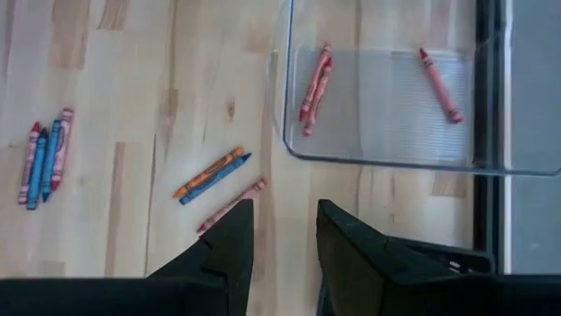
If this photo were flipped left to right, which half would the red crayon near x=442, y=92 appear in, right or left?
left
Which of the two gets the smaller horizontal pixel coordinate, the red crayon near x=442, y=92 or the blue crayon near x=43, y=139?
the blue crayon
